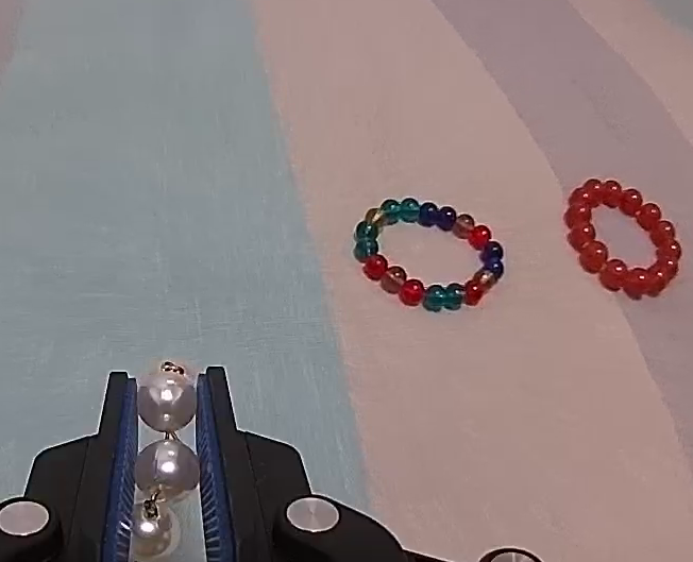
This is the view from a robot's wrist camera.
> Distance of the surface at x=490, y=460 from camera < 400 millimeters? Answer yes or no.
Yes
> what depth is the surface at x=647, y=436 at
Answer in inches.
10.2 inches
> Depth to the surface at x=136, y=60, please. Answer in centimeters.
34.1 centimeters
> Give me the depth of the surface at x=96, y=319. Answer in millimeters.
232 millimeters
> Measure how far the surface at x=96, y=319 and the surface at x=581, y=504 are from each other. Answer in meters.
0.202 meters
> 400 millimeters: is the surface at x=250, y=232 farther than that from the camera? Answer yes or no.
No
